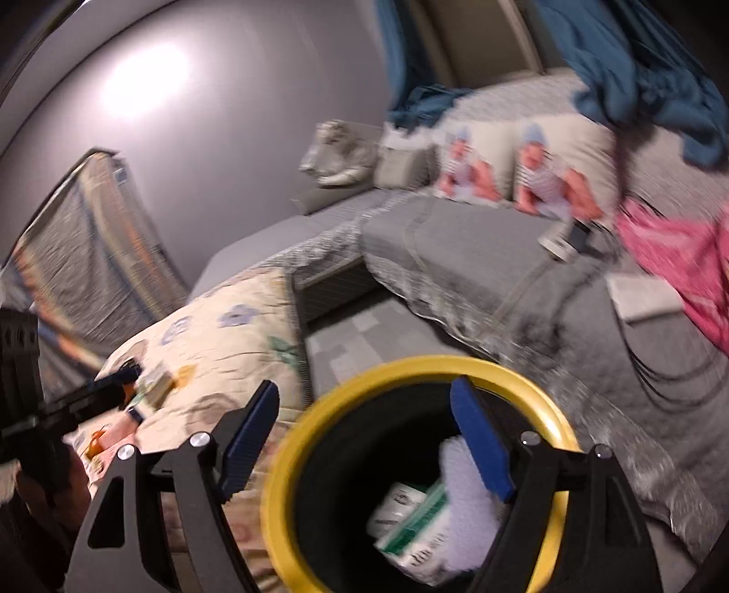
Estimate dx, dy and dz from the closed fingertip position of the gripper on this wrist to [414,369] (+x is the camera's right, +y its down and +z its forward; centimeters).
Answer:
(5.2, 2.6, 16.0)

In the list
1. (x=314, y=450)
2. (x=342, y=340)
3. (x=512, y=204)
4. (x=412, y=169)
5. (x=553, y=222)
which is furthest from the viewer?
(x=412, y=169)

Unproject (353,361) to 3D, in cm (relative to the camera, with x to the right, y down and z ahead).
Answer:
(-4.9, 21.4, 117.3)

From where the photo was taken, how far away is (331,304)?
1435mm

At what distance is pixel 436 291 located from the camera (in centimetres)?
79.3

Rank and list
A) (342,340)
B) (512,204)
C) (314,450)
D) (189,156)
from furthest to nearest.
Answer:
(189,156) > (342,340) > (512,204) > (314,450)

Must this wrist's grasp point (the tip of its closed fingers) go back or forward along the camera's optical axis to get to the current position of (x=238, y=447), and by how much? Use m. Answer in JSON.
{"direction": "back", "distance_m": 0.050}

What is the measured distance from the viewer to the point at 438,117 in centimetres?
130.6

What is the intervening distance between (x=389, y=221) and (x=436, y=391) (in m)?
0.923

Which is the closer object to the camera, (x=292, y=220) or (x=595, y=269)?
(x=595, y=269)

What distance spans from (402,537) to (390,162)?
6.260ft

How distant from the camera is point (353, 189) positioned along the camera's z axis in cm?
187.1

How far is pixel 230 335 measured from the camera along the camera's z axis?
43.5 centimetres

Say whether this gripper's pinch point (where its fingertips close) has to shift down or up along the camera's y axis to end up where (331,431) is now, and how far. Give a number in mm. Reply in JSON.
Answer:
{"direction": "down", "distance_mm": 93}

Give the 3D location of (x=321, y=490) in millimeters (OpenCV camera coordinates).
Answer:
(-46, 194, 255)

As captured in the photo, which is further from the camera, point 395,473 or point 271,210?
point 271,210

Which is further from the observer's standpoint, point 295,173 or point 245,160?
point 295,173

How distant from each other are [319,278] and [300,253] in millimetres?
154

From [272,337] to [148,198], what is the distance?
211.4 centimetres

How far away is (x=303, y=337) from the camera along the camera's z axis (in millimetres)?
534

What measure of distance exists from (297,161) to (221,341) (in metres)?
1.958

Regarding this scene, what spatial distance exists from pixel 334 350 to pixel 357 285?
36.6 cm

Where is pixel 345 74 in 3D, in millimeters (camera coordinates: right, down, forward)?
(-161, -1967, 1715)

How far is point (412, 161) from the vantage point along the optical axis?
1443 mm

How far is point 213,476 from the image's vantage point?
0.064 meters

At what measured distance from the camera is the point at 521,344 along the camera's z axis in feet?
1.616

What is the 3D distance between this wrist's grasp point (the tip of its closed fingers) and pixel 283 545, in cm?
18.2
